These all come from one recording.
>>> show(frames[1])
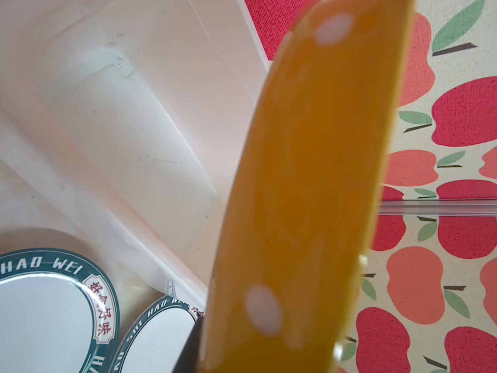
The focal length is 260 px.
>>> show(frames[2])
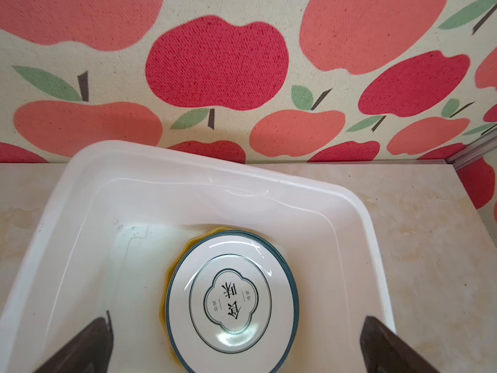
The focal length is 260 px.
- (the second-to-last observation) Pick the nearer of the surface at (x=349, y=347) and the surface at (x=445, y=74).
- Of the surface at (x=349, y=347) and the surface at (x=445, y=74), nearest the camera position is the surface at (x=445, y=74).
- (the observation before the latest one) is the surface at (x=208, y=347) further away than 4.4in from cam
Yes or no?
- No
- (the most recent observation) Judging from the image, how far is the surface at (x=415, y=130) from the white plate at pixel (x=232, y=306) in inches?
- Measured in 3D, the distance from the surface at (x=415, y=130) to the white plate at pixel (x=232, y=306) is 20.5in.
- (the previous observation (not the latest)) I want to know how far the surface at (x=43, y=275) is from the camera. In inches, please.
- The surface at (x=43, y=275) lies at roughly 9.9in from the camera.
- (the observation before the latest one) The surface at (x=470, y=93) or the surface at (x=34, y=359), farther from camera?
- Given the surface at (x=470, y=93) and the surface at (x=34, y=359), the farther one from the lens is the surface at (x=470, y=93).
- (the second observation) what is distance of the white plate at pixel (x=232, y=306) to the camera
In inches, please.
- Looking through the camera, the white plate at pixel (x=232, y=306) is about 13.8in away.
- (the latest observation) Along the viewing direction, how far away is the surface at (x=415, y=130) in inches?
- The estimated depth of the surface at (x=415, y=130) from the camera is 22.8in.
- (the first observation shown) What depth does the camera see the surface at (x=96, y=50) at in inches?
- The depth of the surface at (x=96, y=50) is 10.6in.
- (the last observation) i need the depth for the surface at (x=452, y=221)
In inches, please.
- The camera depth at the surface at (x=452, y=221) is 24.4in.
